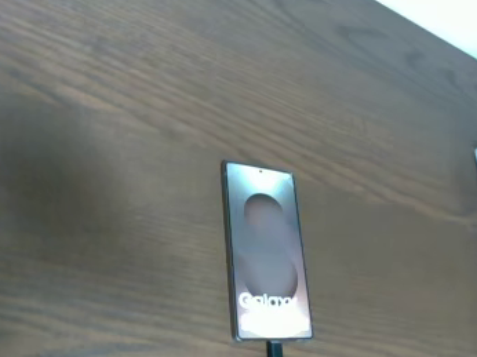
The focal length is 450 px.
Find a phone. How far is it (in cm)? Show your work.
Position in the image: (261, 214)
Edges: (260, 167), (273, 339)
Apparent size = √((273 - 260)² + (339 - 167)²) = 172 px
Real size ≈ 15.9 cm
Depth = focal length × real size / apparent size = 450 × 15.9 / 172 = 41.6 cm
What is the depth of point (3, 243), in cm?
30.0
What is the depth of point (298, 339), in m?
0.39
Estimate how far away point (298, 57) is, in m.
0.52
